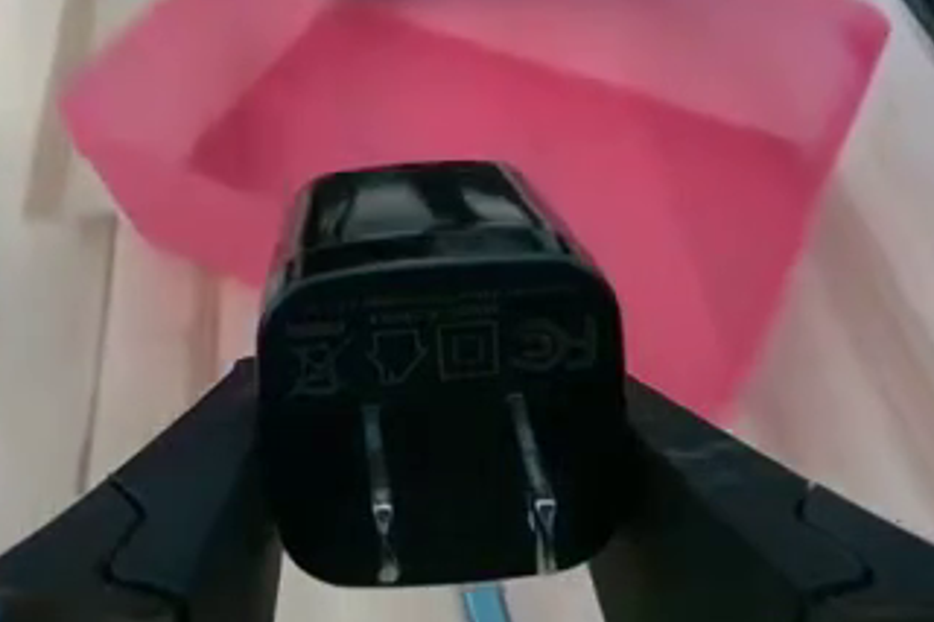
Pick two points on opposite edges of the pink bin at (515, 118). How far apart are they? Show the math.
True span ≈ 27.5 cm
Edge pixels: (138, 20), (815, 212)
Span in pixels = √((815 − 138)² + (212 − 20)²) = 704 px
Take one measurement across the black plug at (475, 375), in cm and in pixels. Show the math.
True span ≈ 3.2 cm
Edge pixels: (258, 375), (623, 375)
Span in pixels = 623 − 258 = 365 px
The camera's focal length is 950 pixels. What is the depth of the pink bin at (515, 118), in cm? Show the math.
Distance from the camera = focal length × true span / span in pixels = 950 × 27.5 / 704 = 37.1 cm
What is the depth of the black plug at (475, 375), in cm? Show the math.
Distance from the camera = focal length × true span / span in pixels = 950 × 3.2 / 365 = 8.3 cm
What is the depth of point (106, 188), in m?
0.369
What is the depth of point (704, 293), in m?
0.344
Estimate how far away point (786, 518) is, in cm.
6.9
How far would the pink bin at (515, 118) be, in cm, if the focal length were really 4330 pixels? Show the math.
Distance from the camera = focal length × true span / span in pixels = 4330 × 27.5 / 704 = 169.1 cm
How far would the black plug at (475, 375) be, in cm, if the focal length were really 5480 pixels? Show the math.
Distance from the camera = focal length × true span / span in pixels = 5480 × 3.2 / 365 = 48.0 cm
